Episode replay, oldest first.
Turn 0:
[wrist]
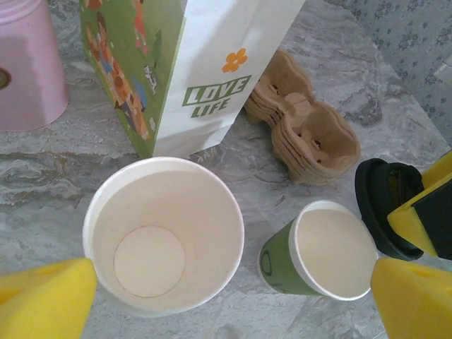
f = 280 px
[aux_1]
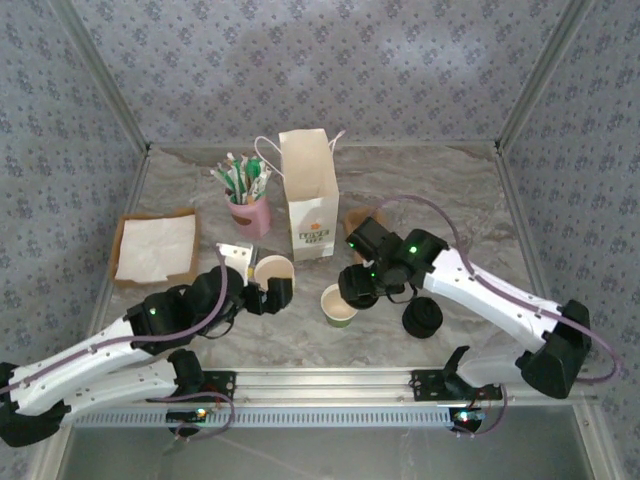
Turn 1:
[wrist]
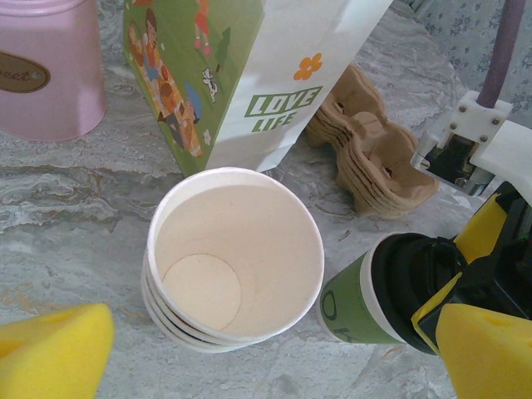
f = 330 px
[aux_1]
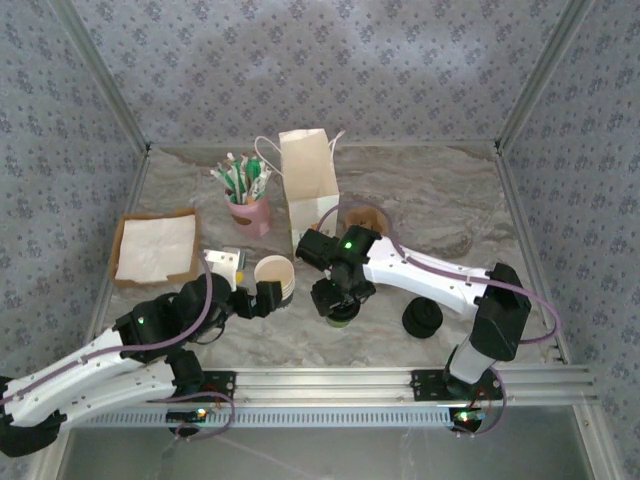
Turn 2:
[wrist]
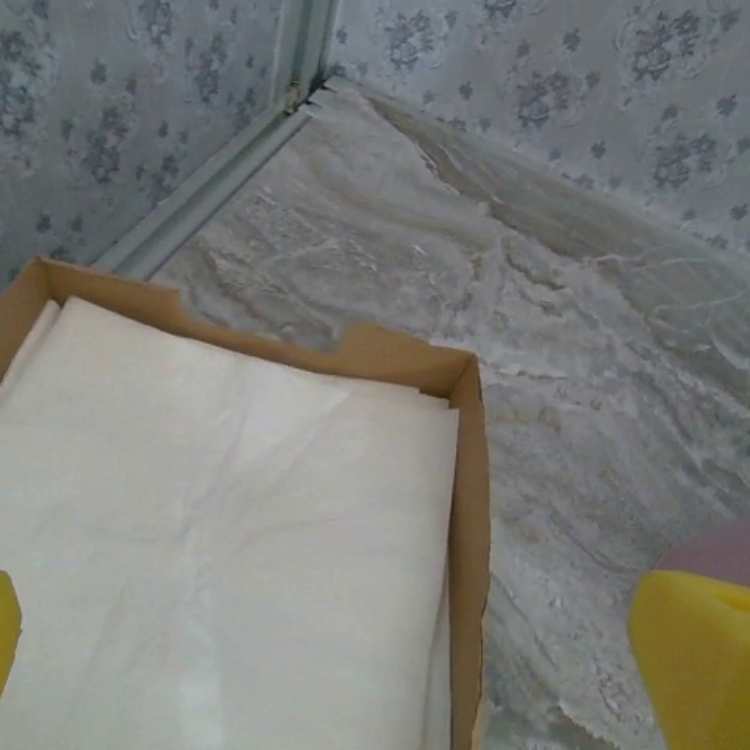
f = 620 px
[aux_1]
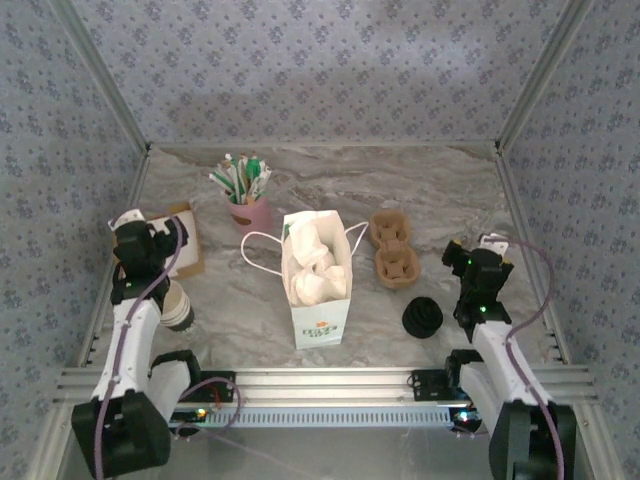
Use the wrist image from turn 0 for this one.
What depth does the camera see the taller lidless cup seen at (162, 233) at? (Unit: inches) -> 10.0 inches.
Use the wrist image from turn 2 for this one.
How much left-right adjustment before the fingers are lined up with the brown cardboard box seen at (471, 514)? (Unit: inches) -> Right 2.4 inches.
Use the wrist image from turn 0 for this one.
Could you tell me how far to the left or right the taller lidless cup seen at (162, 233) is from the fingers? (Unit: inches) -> Left 2.5 inches.
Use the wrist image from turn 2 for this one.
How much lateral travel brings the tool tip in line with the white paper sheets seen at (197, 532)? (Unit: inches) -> Left 1.9 inches.
